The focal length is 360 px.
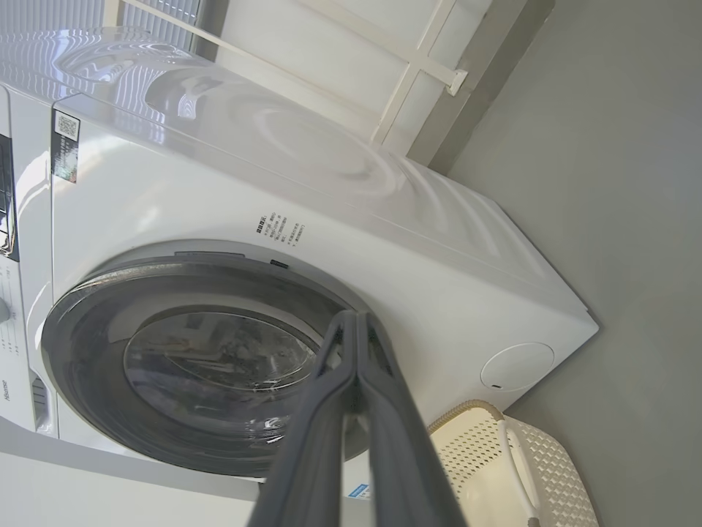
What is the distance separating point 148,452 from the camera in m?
0.539

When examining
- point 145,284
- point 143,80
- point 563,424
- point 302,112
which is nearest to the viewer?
point 145,284

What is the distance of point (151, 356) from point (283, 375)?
0.192m

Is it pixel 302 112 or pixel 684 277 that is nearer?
pixel 684 277

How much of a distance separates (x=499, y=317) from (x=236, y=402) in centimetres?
42.8

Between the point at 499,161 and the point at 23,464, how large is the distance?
1.872 m

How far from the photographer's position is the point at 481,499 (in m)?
0.591

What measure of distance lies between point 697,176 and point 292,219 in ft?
1.667

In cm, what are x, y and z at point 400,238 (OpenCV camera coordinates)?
(5.6, -2.7, 40.1)

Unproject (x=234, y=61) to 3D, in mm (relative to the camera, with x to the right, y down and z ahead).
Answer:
(-325, -564, 989)

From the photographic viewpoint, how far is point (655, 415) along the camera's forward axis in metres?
0.398

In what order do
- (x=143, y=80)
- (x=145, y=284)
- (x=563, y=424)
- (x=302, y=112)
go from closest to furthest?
(x=145, y=284)
(x=143, y=80)
(x=563, y=424)
(x=302, y=112)

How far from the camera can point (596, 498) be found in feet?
1.380

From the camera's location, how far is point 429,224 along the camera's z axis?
477 millimetres

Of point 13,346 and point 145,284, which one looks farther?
point 13,346

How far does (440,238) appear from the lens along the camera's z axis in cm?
45.6

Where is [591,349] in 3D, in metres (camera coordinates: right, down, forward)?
(0.335, 0.120, 0.497)

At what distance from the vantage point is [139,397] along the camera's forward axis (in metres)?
0.524

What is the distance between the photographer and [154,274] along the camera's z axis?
1.123 feet

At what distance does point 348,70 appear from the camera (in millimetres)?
1015

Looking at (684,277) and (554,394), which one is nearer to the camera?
(684,277)

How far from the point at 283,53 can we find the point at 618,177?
2.839 ft

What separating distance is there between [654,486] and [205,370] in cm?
58.0
